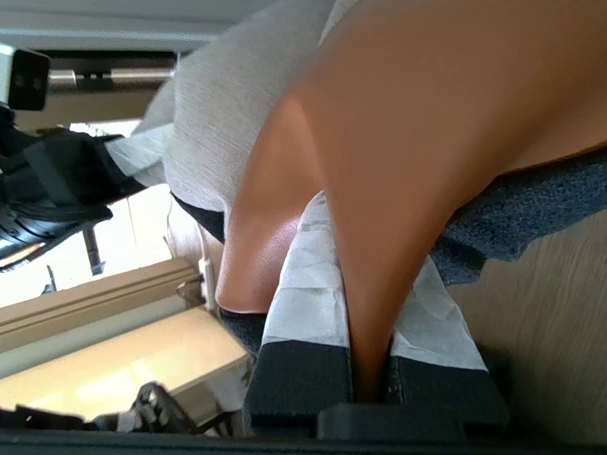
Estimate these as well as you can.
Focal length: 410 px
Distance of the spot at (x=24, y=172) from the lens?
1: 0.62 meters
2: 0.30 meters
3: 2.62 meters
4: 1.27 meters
2

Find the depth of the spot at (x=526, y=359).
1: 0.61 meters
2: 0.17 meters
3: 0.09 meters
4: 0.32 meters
1

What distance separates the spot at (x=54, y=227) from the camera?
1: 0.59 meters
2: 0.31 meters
2

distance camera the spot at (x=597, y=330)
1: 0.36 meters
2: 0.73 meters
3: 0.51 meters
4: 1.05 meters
3

